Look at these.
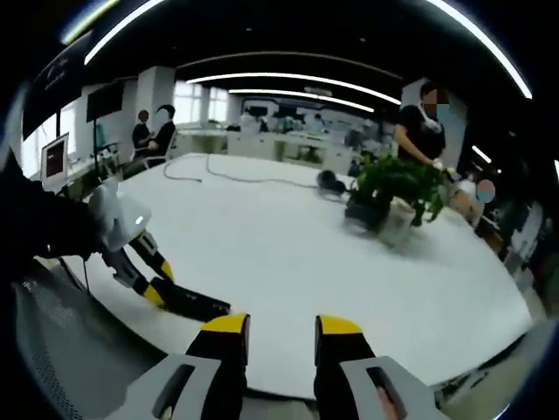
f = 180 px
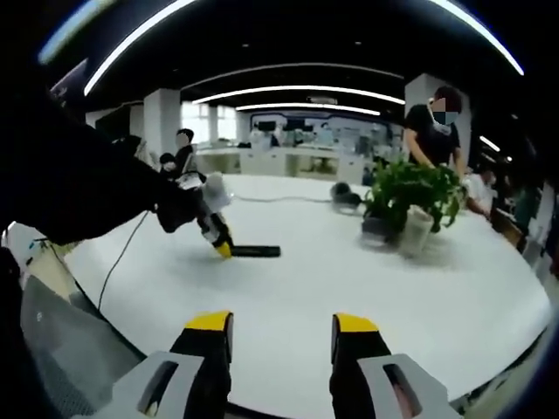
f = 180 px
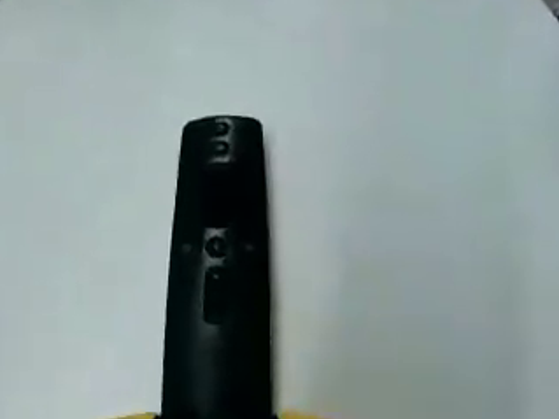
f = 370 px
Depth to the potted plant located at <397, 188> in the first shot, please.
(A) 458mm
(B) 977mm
A
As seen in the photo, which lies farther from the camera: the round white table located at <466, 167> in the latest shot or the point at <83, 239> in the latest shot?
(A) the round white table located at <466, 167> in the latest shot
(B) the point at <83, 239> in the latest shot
A
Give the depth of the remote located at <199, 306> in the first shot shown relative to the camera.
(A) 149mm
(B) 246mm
B
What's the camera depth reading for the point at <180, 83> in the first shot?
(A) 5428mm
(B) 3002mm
B
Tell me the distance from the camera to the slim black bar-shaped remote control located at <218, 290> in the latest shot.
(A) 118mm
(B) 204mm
A
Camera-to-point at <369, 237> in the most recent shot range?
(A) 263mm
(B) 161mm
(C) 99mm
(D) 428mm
B
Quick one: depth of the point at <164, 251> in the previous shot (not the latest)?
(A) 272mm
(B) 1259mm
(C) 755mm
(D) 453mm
D
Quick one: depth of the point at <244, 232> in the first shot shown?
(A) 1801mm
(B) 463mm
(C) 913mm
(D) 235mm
B
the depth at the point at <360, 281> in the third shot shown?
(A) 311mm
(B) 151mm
B
